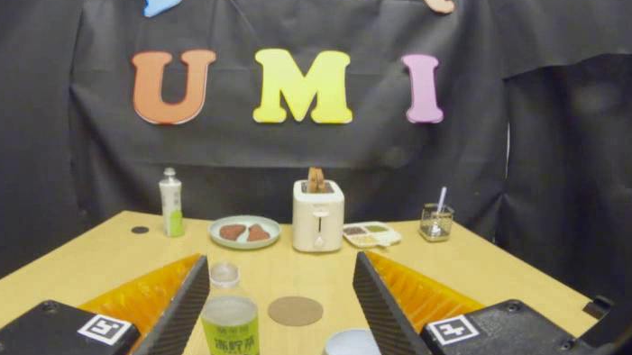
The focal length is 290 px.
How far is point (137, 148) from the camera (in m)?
0.94
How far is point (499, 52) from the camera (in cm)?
96.9
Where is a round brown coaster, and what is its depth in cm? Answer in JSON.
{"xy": [292, 310], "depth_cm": 40.3}
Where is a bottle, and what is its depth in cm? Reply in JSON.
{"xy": [168, 186], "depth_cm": 72.4}
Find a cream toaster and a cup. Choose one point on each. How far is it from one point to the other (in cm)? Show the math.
Cream toaster: at (316, 204), depth ≈ 66.0 cm
Cup: at (436, 220), depth ≈ 70.8 cm
Offset across the image ≈ 35.9 cm
Depth offset = 70.8 - 66.0 = 4.8 cm
Distance = √(offset across the image² + depth offset²) = √(35.9² + 4.8²) = 36.2 cm
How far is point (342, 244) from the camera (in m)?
0.69
